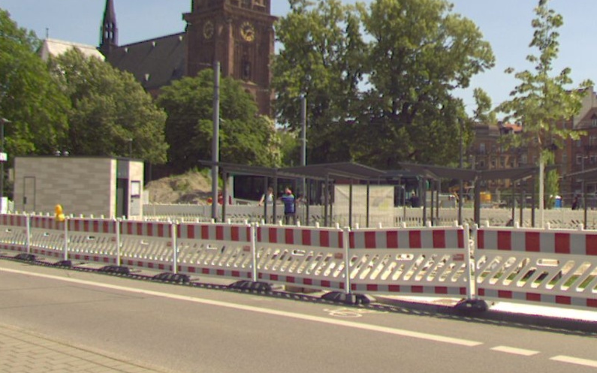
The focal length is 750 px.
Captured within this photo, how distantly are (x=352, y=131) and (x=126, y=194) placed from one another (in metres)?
37.9

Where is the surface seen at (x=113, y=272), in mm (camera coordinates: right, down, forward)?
(-3703, 1678, 15766)

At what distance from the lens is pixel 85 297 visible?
37.4ft

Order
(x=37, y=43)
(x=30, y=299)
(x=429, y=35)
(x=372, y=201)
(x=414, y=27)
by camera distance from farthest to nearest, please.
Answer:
(x=37, y=43), (x=429, y=35), (x=414, y=27), (x=372, y=201), (x=30, y=299)

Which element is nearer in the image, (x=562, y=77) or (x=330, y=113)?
(x=562, y=77)

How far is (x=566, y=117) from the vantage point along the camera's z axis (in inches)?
587

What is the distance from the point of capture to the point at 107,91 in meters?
81.1

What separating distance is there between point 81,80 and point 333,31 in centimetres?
2777

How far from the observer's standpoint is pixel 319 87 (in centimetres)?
6567

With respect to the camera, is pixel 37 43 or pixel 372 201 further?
pixel 37 43

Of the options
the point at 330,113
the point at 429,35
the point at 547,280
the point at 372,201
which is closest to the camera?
the point at 547,280

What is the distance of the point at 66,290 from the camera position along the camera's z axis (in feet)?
40.8

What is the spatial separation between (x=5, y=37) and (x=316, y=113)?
29.1 m

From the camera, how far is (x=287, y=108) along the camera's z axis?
213ft

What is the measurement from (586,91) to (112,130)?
67968 mm

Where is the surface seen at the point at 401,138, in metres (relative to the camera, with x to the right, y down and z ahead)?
(8.62, -3.88, 61.37)

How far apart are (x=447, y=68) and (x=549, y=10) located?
5491 centimetres

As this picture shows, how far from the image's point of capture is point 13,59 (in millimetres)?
70370

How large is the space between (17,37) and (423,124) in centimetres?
3911

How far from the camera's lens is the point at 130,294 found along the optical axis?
1190 centimetres

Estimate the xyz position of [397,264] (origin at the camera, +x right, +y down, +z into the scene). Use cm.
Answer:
(229, 173, 1695)

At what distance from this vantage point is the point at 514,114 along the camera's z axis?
16.4 metres

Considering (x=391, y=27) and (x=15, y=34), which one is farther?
(x=15, y=34)
